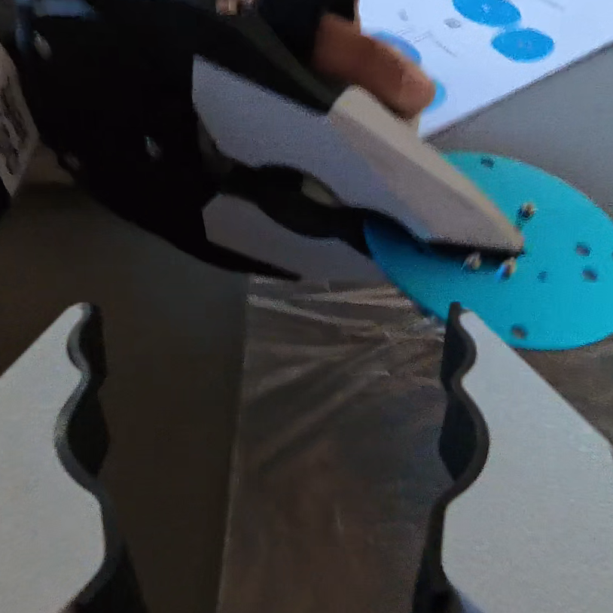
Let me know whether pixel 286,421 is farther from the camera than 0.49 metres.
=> No.
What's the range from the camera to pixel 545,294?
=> About 0.168 metres from the camera.
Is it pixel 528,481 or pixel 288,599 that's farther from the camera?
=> It would be pixel 288,599.
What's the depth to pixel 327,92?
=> About 0.165 metres from the camera.
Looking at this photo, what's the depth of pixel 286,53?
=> 0.163 metres from the camera.
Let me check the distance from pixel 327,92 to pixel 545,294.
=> It's about 0.079 metres.
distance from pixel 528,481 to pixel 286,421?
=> Looks like 0.152 metres.
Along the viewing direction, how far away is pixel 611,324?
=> Somewhere near 0.163 metres.
